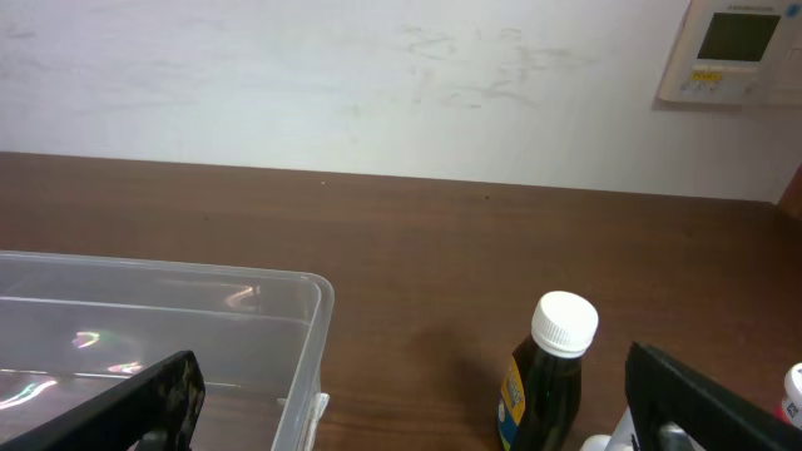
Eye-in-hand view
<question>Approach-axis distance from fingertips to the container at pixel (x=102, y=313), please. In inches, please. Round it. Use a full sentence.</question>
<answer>The remaining forward travel before the fingers are even with the container at pixel (x=102, y=313) is 5in.</answer>
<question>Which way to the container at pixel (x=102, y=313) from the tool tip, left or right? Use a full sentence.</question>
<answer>Horizontally, the container at pixel (x=102, y=313) is offset from the gripper to the left.</answer>
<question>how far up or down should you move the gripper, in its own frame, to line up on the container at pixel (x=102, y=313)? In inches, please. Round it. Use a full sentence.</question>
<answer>The gripper's vertical error to the container at pixel (x=102, y=313), expressed in its own frame, is 3in down.</answer>
